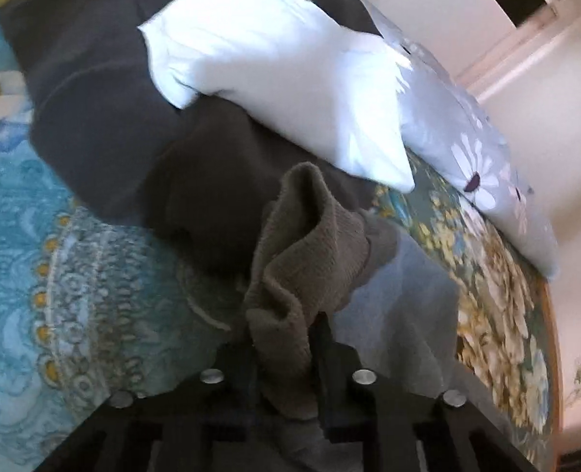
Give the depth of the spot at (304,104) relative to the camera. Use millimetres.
202 millimetres.
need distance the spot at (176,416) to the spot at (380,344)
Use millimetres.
139 millimetres.
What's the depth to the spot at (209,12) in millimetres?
180 millimetres.
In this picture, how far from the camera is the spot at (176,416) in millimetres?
60 millimetres.
